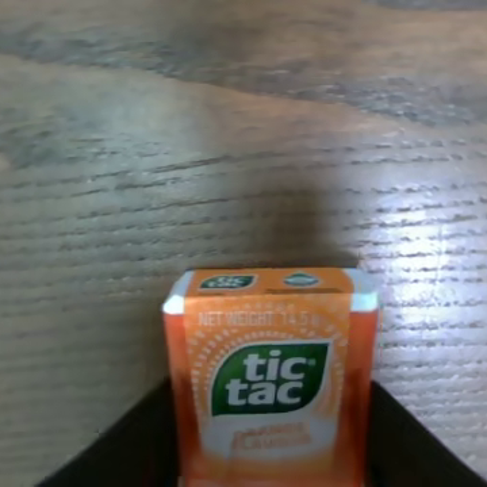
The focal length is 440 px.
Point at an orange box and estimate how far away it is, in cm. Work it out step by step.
Position in the image: (269, 326)
Opposite edges: (172, 377), (369, 377)
Size in pixels = 369 − 172 = 197 px
Physical size ≈ 3.6 cm
Depth = focal length × physical size ÷ size in pixels = 440 × 3.6 ÷ 197 = 8.0 cm
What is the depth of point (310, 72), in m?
0.083
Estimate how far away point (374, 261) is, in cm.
9.2
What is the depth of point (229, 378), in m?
0.078
